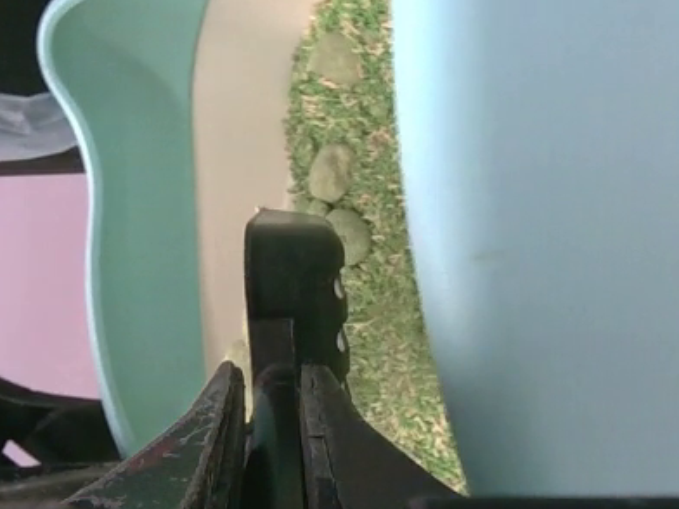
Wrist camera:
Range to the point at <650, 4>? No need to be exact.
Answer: Looks like 12 centimeters.
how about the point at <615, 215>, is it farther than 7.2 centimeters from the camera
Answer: yes
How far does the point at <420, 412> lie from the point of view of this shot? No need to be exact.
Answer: The depth is 33 centimeters.
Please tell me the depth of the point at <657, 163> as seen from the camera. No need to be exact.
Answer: 12 centimeters.
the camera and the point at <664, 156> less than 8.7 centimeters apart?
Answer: no
